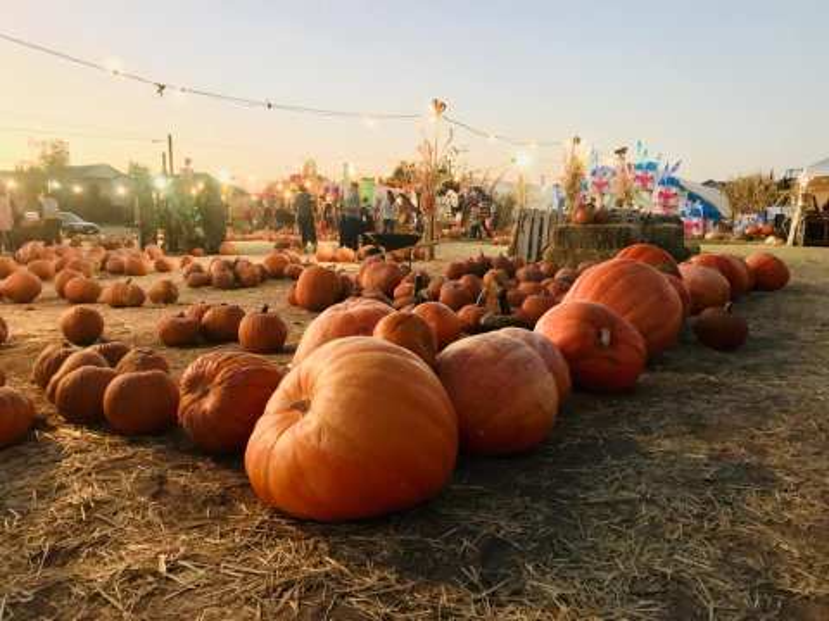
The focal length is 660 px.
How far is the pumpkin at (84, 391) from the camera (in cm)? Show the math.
Opposite edges: (58, 413), (114, 370)
Actual size ~ 34.2 cm
Size in the image = sqrt((114 - 58)**2 + (413 - 370)**2) = 71 px
Depth = focal length * actual size / size in the image = 660 * 34.2 / 71 = 317.9 cm
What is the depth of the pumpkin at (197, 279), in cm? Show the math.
Opposite edges: (184, 281), (210, 278)
Actual size ~ 36.1 cm
Size in the image = sqrt((210 - 184)**2 + (281 - 278)**2) = 26 px
Depth = focal length * actual size / size in the image = 660 * 36.1 / 26 = 916.4 cm
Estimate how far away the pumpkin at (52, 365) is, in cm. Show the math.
Opposite edges: (65, 342), (33, 383)
Actual size ~ 30.0 cm
Size in the image = sqrt((65 - 33)**2 + (383 - 342)**2) = 52 px
Depth = focal length * actual size / size in the image = 660 * 30.0 / 52 = 380.8 cm
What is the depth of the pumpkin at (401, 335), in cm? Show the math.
Opposite edges: (379, 320), (437, 351)
Actual size ~ 29.5 cm
Size in the image = sqrt((437 - 379)**2 + (351 - 320)**2) = 66 px
Depth = focal length * actual size / size in the image = 660 * 29.5 / 66 = 295.0 cm
